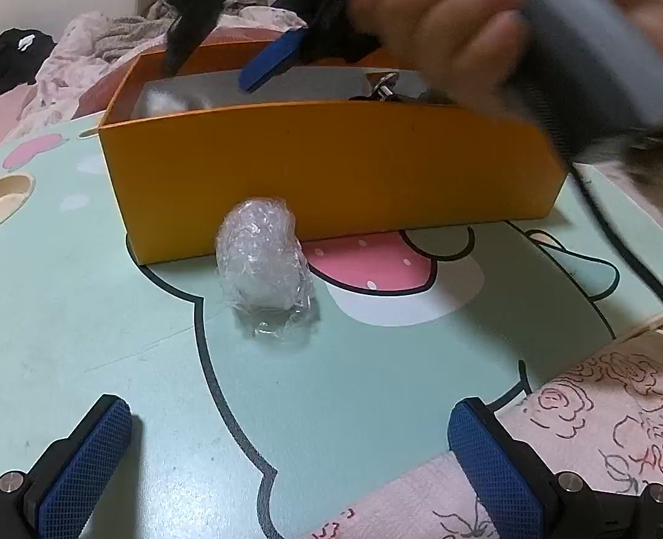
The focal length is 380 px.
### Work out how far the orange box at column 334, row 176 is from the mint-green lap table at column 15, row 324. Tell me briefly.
Best guess: 15.1 cm.

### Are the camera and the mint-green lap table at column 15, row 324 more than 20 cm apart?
No.

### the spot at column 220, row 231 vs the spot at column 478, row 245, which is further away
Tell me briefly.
The spot at column 478, row 245, by depth.

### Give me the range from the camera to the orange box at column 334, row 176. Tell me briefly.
15.3 cm from the camera.

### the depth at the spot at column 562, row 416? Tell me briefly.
10.1 cm from the camera.

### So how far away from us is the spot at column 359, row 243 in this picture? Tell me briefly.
Approximately 17.5 cm.

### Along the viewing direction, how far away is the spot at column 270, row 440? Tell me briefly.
10.5 cm.

